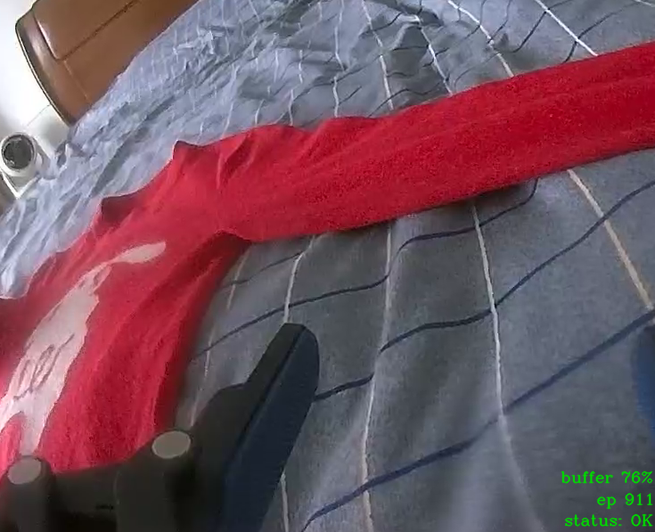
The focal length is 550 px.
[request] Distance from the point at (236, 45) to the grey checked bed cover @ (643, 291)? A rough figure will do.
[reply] 1388 mm
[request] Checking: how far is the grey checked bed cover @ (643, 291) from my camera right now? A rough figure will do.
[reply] 130 mm
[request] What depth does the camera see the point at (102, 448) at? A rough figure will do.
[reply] 253 mm
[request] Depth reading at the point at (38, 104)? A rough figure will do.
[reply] 2329 mm
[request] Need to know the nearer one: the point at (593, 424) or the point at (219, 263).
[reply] The point at (593, 424)
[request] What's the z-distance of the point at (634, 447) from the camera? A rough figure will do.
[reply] 112 mm
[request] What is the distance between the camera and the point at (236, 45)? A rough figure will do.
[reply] 1349 mm
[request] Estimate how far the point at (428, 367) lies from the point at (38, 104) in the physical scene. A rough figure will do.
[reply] 2709 mm
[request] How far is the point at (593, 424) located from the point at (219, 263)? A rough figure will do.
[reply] 249 mm
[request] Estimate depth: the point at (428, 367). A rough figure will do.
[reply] 178 mm
